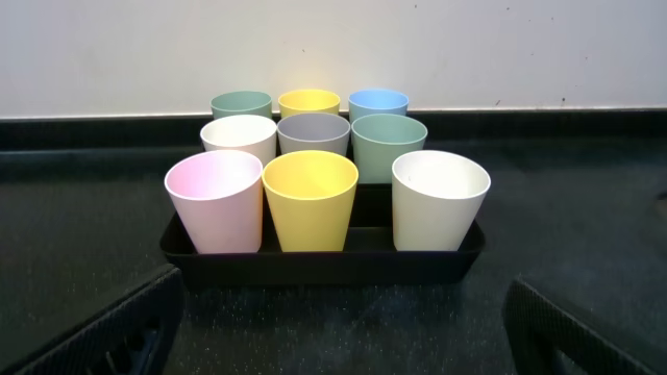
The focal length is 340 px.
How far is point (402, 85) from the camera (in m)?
0.47
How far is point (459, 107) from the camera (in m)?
0.49
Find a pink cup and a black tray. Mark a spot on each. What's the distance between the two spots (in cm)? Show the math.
Pink cup: pixel (214, 180), depth: about 29.0 cm
Black tray: pixel (369, 264), depth: about 26.5 cm
Difference in the image plane: about 14.6 cm
Depth difference = 29.0 - 26.5 = 2.5 cm
Straight-line distance = sqrt(difference in the image plane^2 + depth difference^2) = sqrt(14.6^2 + 2.5^2) = 14.8 cm
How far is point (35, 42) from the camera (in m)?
0.42
